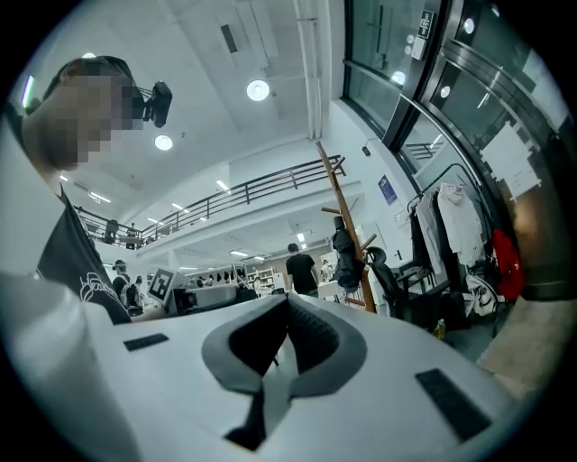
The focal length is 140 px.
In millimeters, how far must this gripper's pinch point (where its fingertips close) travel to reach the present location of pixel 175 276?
209

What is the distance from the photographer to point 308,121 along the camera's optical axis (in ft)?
9.96

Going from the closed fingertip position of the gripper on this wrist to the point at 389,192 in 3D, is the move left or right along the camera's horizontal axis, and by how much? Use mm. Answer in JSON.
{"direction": "right", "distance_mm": 1622}

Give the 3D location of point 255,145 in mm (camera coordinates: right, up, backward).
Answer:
(-1052, 2617, -3822)

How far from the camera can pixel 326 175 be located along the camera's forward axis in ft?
10.38

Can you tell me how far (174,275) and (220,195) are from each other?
3869 millimetres

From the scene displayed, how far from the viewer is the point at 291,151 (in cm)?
362.5

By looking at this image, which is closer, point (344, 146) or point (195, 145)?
point (344, 146)

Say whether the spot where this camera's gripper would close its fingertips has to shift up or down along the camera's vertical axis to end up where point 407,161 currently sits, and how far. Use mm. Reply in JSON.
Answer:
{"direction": "up", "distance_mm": 1148}

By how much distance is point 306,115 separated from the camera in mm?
3422

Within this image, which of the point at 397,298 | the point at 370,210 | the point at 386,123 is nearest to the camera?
the point at 397,298

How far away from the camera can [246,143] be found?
12.169 ft

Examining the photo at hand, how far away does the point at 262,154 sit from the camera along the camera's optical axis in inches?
148.24

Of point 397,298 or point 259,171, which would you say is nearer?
point 397,298

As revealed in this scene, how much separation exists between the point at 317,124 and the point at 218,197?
11.110 ft

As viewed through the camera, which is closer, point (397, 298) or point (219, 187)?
point (397, 298)

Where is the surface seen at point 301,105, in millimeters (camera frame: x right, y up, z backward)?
(357, 3579, -3121)

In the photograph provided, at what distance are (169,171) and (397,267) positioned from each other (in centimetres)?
660.3

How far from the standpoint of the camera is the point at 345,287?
0.46m

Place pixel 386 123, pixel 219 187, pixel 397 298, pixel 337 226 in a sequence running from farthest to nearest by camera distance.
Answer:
pixel 219 187, pixel 386 123, pixel 397 298, pixel 337 226

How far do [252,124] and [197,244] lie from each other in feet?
12.29

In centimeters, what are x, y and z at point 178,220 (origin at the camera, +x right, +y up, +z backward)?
(-344.0, 26.7, -353.9)

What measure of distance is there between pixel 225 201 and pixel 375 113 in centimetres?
395.2

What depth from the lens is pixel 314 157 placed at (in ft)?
11.22

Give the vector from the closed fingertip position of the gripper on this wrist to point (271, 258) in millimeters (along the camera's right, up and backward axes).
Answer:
(-759, -1240, -5803)

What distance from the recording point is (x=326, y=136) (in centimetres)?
350.1

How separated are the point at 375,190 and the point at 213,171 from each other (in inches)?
183.07
